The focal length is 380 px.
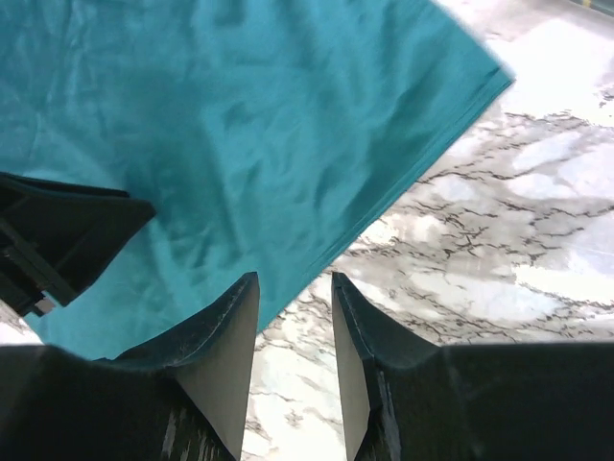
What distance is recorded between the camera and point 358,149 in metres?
0.21

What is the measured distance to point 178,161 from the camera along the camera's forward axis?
0.860 ft

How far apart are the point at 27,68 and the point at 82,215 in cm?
16.8

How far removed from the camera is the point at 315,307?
0.25m

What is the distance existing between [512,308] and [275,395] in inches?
7.28

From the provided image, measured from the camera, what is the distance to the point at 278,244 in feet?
0.81

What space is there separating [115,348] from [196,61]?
262mm

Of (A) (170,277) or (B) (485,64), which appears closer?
(B) (485,64)

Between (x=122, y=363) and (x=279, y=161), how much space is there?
0.18 metres

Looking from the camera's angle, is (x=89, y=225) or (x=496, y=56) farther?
(x=89, y=225)

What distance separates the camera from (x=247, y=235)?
0.25 metres

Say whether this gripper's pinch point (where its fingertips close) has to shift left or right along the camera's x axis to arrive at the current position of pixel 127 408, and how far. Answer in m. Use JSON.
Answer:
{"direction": "left", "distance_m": 0.019}

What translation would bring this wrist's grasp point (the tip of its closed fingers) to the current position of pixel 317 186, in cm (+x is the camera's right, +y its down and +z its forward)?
(1.0, -4.7, 7.5)

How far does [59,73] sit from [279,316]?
0.25 meters

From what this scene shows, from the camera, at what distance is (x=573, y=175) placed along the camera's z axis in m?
0.17

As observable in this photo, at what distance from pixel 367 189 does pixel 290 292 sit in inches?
3.60

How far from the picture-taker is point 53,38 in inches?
11.02

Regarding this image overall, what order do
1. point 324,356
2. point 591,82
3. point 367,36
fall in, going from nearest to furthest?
point 591,82 < point 367,36 < point 324,356

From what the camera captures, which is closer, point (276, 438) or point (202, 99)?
point (202, 99)

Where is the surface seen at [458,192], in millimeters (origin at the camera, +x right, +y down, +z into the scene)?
(78, -21, 197)

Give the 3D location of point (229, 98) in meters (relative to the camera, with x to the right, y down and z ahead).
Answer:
(-0.049, -0.083, 0.233)

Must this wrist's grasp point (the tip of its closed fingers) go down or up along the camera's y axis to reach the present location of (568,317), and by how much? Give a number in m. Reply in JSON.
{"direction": "down", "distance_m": 0.024}

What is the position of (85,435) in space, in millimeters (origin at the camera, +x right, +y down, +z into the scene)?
(-25, 23, 42)

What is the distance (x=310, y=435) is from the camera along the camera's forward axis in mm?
292

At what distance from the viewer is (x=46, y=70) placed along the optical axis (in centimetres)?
29.2

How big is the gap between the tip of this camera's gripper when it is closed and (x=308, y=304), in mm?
111

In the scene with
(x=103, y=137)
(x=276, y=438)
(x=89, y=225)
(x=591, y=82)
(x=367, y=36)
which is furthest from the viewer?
(x=276, y=438)
